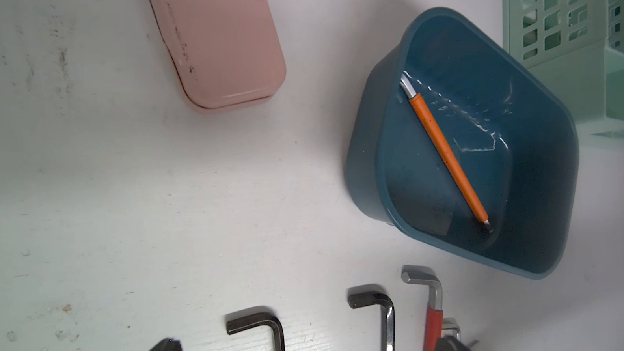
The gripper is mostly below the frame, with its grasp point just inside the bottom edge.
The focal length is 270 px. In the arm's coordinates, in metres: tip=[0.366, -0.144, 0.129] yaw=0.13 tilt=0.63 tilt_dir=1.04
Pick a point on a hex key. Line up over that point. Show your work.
Hex key: pixel (255, 320)
Spot straight below the gripper: (247, 271)
Offset right in the picture ≈ 0.005 m
Offset up in the picture ≈ -0.033 m
Picture right, in the arm's axes = (cos(yaw), sin(yaw)) = (cos(0.13), sin(0.13)) = (0.992, 0.130)
Picture up, in the arm's axes = (-sin(yaw), cos(yaw)) = (-0.130, 0.992)
Move = offset right × picture right + offset up × picture up = 0.005 × (0.992, 0.130) + (-0.033) × (-0.130, 0.992) = (0.009, -0.032) m
New position = tip + move = (0.366, -0.144) + (0.009, -0.032) = (0.375, -0.176) m
Distance to move = √(0.009² + (-0.032)²) = 0.033 m
Already lined up (within 0.02 m)? 0.033 ≥ 0.02, so no
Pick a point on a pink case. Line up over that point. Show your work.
Pink case: pixel (210, 6)
Spot straight below the gripper: (247, 271)
Offset right in the picture ≈ -0.029 m
Offset up in the picture ≈ 0.166 m
Picture right, in the arm's axes = (cos(yaw), sin(yaw)) = (cos(0.13), sin(0.13)) = (0.992, 0.130)
Picture up, in the arm's axes = (-sin(yaw), cos(yaw)) = (-0.130, 0.992)
Move = offset right × picture right + offset up × picture up = -0.029 × (0.992, 0.130) + 0.166 × (-0.130, 0.992) = (-0.050, 0.161) m
New position = tip + move = (0.366, -0.144) + (-0.050, 0.161) = (0.316, 0.017) m
Distance to move = √((-0.050)² + 0.161²) = 0.169 m
Already lined up (within 0.02 m)? 0.169 ≥ 0.02, so no
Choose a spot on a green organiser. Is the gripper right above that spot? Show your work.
Green organiser: pixel (599, 24)
Spot straight below the gripper: (247, 271)
Offset right in the picture ≈ 0.321 m
Offset up in the picture ≈ 0.210 m
Picture right, in the arm's axes = (cos(yaw), sin(yaw)) = (cos(0.13), sin(0.13)) = (0.992, 0.130)
Picture up, in the arm's axes = (-sin(yaw), cos(yaw)) = (-0.130, 0.992)
Move = offset right × picture right + offset up × picture up = 0.321 × (0.992, 0.130) + 0.210 × (-0.130, 0.992) = (0.291, 0.250) m
New position = tip + move = (0.366, -0.144) + (0.291, 0.250) = (0.657, 0.106) m
Distance to move = √(0.291² + 0.250²) = 0.384 m
Lined up (within 0.02 m)? 0.384 ≥ 0.02, so no
